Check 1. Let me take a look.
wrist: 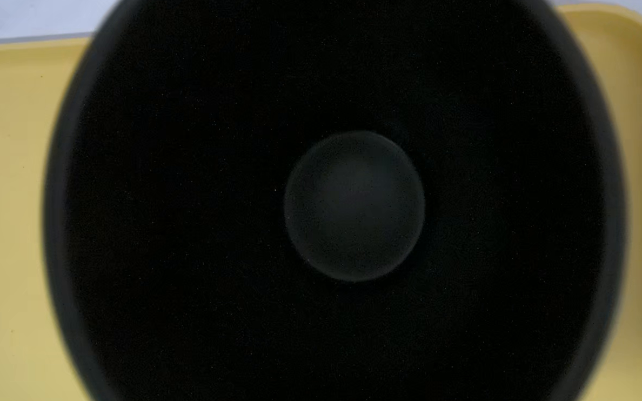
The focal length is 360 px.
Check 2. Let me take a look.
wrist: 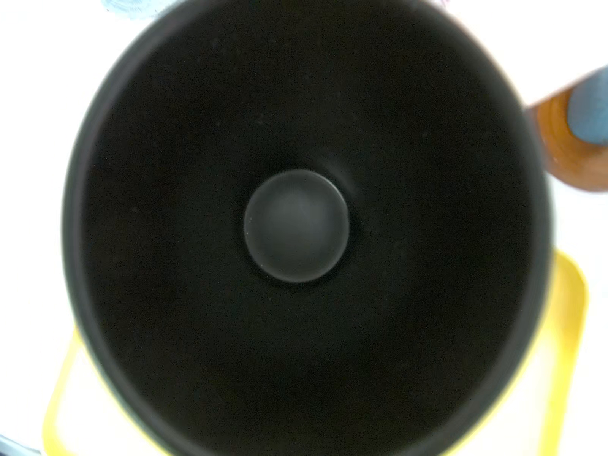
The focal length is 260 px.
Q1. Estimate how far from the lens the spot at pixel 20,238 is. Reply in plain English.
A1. From the viewpoint of this photo, the spot at pixel 20,238 is 21.9 cm away.

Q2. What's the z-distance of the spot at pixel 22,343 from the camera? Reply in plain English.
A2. Looking through the camera, the spot at pixel 22,343 is about 21.4 cm away.

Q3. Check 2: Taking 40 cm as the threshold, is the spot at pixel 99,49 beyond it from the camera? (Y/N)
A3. N

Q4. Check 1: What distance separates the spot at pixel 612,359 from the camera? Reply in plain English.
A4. The range from the camera to the spot at pixel 612,359 is 13.7 cm.

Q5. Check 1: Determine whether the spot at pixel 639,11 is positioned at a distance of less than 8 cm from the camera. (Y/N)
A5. N

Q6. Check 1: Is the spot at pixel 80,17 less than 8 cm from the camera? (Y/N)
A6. N

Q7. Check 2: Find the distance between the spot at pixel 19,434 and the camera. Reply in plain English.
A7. Judging by eye, the spot at pixel 19,434 is 20.9 cm from the camera.

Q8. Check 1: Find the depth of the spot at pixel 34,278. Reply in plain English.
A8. The camera is separated from the spot at pixel 34,278 by 17.8 cm.

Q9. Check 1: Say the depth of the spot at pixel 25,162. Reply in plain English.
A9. The z-distance from the camera to the spot at pixel 25,162 is 17.9 cm.

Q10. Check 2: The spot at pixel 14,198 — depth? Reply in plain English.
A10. Seen from the camera, the spot at pixel 14,198 lies at a depth of 22.0 cm.

